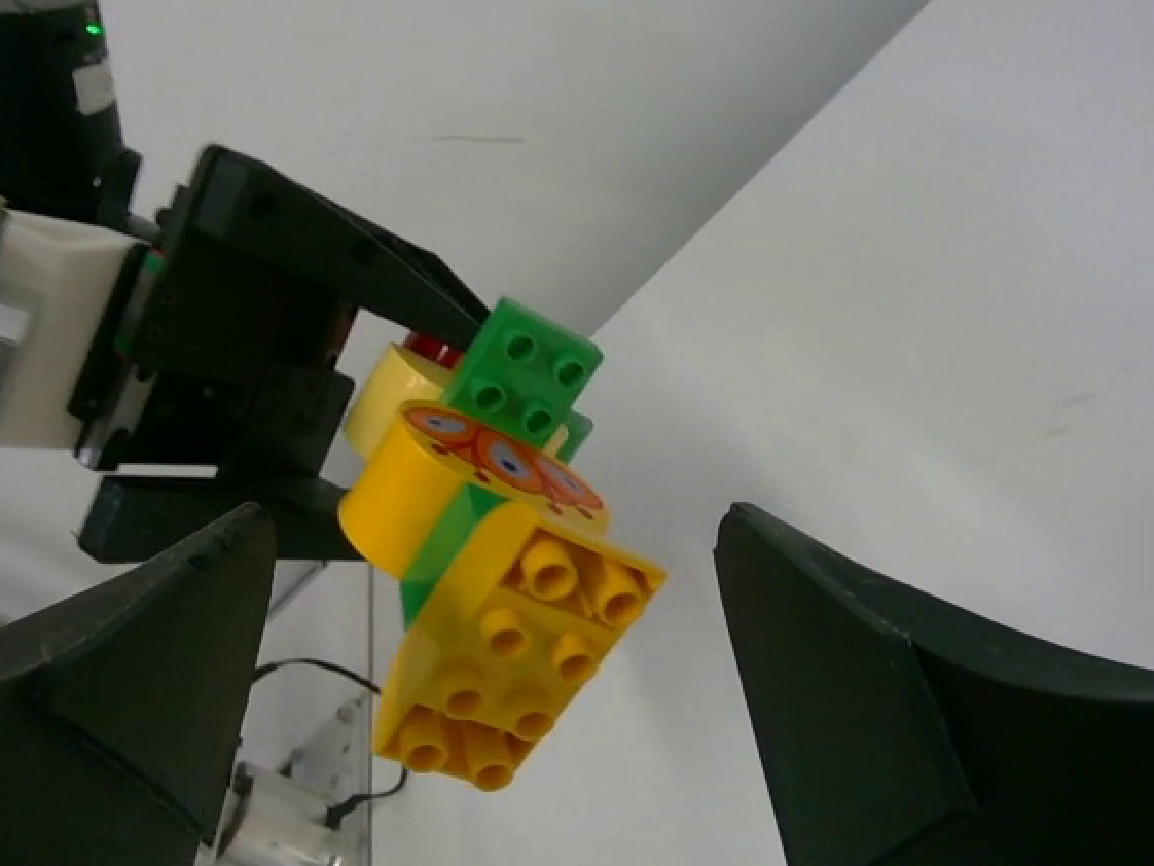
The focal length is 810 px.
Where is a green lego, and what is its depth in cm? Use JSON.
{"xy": [521, 379], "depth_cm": 22.1}
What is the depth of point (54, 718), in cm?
7.5
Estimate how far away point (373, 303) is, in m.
0.23
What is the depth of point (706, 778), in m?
0.37
